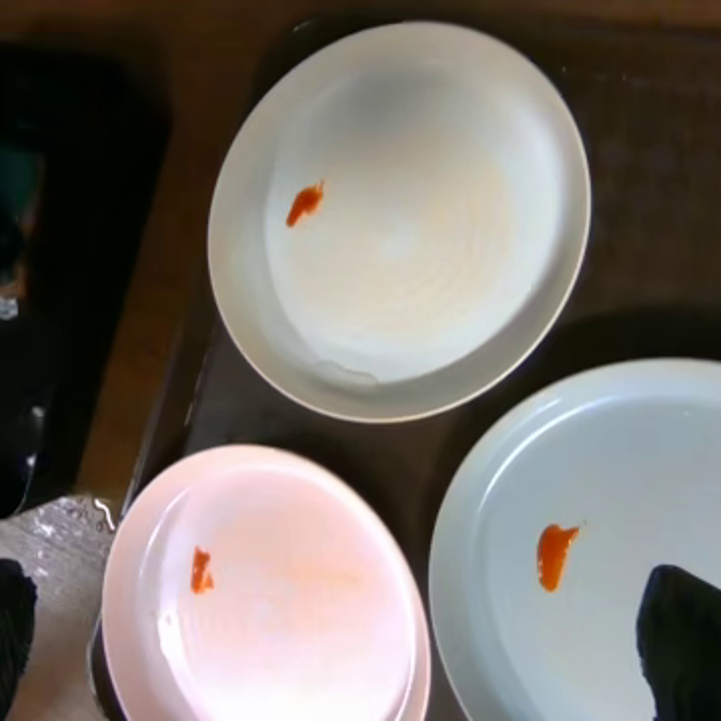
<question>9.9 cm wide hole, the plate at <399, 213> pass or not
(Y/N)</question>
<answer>N</answer>
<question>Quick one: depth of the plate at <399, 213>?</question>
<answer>329 mm or so.</answer>
